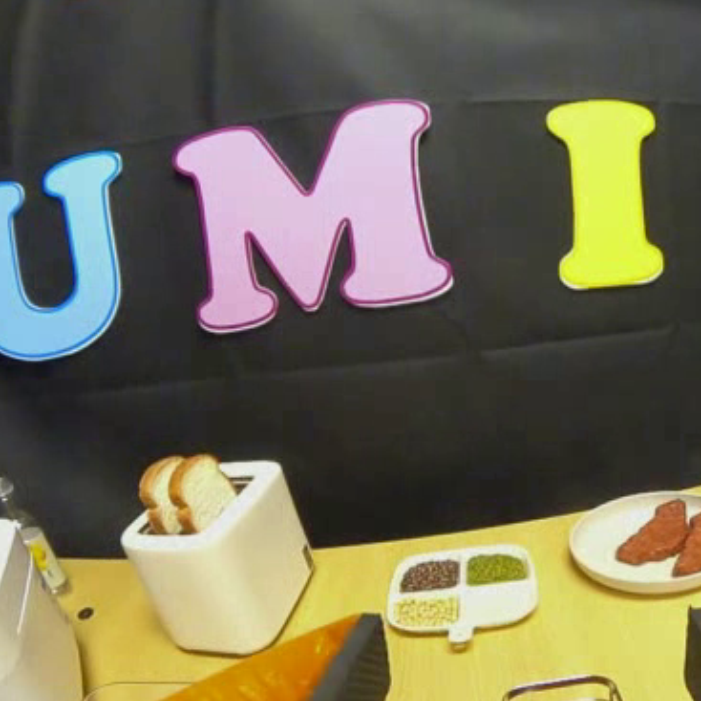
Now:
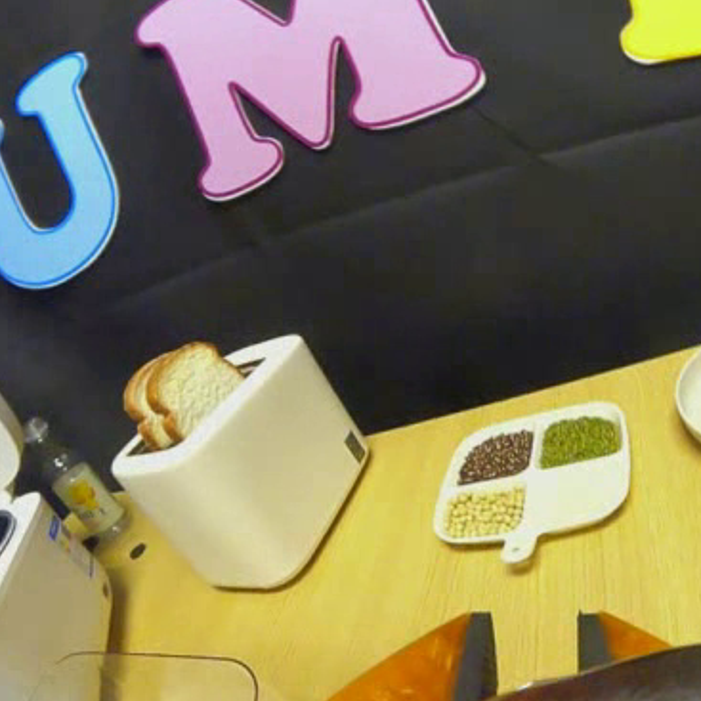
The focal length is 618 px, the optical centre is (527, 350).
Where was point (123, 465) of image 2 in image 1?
[133, 540]
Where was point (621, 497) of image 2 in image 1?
[531, 607]
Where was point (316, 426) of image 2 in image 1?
[286, 537]
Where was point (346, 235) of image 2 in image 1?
[313, 384]
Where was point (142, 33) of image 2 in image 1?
[179, 158]
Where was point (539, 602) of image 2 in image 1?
[473, 673]
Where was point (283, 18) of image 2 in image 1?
[305, 187]
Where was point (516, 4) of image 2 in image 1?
[490, 220]
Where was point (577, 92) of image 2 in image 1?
[519, 304]
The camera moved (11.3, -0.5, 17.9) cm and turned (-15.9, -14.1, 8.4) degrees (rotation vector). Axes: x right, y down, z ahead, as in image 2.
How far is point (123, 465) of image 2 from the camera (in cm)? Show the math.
Same point in image 1: (133, 540)
Lens distortion: too large to triangulate
Depth ≈ 41.9 cm
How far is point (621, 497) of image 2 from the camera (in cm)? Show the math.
Same point in image 1: (531, 607)
Lens distortion: too large to triangulate
Depth ≈ 41.6 cm
